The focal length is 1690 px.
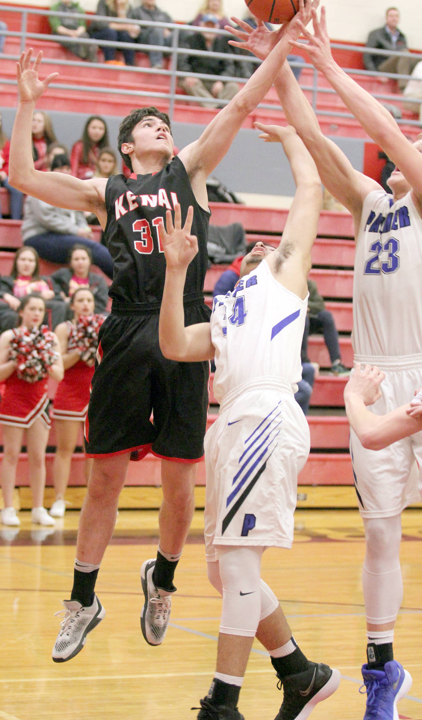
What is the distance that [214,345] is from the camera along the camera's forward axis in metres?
6.13

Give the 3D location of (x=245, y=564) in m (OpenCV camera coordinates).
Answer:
(0.12, 0.69, 5.68)

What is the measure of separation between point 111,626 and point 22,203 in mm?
11252

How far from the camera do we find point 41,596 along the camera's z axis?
1015cm

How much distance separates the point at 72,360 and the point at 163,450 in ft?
28.1

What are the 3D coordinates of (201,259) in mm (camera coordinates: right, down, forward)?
(-44, -441, 7437)

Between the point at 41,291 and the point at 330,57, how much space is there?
9851mm

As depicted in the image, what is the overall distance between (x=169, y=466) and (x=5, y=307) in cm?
911

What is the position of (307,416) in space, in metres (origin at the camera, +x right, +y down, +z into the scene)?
(1.02, 0.60, 17.95)

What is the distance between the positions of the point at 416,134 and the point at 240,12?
4.21m

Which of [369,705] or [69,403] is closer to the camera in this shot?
[369,705]

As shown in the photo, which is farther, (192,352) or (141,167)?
(141,167)

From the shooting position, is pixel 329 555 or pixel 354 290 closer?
pixel 354 290

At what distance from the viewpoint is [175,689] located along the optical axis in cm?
715

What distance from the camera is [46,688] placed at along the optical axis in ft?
23.3

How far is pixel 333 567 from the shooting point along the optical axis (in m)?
12.5

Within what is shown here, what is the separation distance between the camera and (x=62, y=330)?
15836 mm

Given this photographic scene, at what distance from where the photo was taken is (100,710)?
6590 millimetres

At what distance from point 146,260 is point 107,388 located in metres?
0.58

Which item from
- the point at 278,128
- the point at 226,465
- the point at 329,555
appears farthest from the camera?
the point at 329,555

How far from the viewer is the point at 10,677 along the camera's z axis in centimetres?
728

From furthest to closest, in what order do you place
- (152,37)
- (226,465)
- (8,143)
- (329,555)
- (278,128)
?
(152,37)
(8,143)
(329,555)
(278,128)
(226,465)

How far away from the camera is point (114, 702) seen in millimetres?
6812
